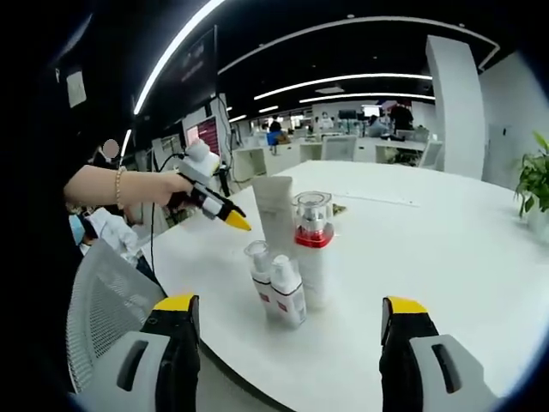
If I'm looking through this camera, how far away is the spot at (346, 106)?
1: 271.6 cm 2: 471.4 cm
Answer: 2
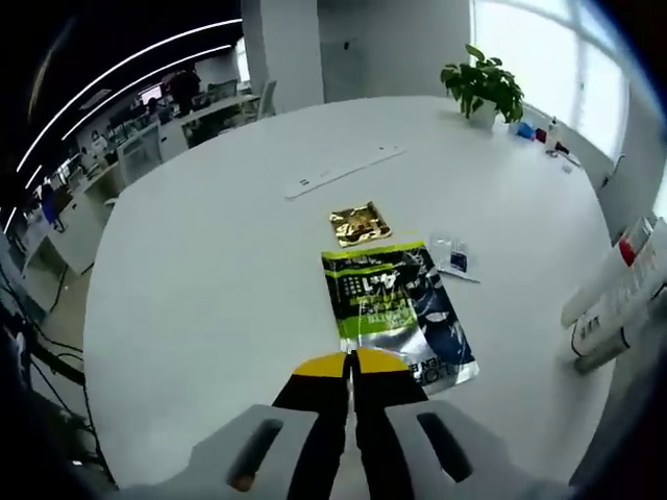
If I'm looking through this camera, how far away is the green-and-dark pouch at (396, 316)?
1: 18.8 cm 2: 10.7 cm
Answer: 1
